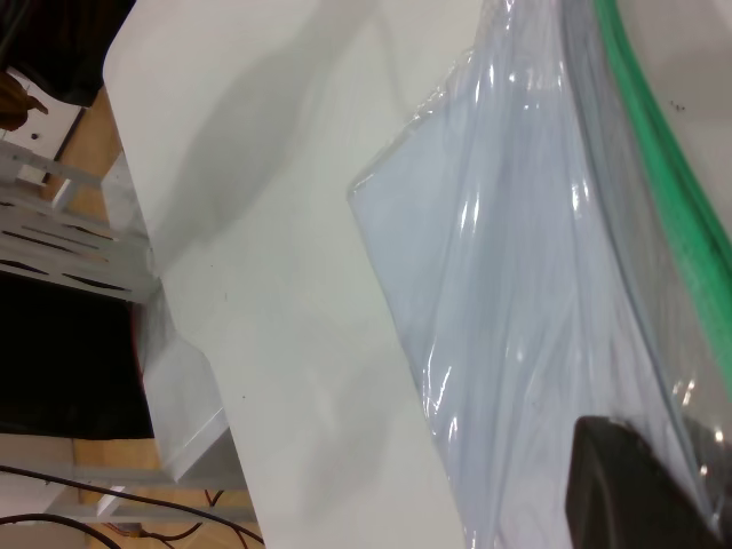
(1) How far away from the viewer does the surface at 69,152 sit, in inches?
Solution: Estimated at 111.8 inches.
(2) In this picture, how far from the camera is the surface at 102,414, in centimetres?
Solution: I'd say 118.3 centimetres.
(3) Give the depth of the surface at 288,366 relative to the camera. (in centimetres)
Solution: Estimated at 43.9 centimetres.
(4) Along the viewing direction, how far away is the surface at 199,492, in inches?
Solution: Around 46.6 inches.
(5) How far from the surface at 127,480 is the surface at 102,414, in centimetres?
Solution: About 26.1 centimetres apart.
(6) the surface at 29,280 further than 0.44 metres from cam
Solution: yes
